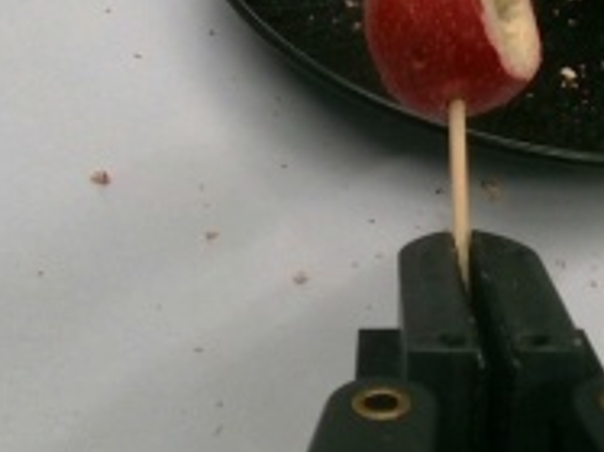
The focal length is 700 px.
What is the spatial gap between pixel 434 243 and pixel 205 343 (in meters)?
0.06

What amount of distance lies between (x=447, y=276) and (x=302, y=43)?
0.333 ft

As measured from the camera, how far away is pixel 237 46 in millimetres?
212

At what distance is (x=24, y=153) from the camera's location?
18.2cm

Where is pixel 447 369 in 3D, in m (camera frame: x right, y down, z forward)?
(0.016, 0.016, 0.076)

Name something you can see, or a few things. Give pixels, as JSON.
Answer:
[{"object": "skewer", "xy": [457, 188]}]

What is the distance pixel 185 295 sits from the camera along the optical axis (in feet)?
0.51

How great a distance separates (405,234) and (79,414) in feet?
0.27

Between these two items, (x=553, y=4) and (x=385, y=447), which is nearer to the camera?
(x=385, y=447)

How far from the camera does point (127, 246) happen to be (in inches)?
6.47

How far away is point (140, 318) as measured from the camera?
0.15m

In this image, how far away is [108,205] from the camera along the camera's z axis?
17.2 cm

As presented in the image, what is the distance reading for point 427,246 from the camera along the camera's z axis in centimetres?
10.6

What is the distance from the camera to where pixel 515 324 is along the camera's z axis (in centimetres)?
7.9

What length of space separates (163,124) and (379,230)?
6.5cm

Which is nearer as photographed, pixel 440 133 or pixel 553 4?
pixel 440 133

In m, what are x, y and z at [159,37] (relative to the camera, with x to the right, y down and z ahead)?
(-0.041, -0.055, 0.213)
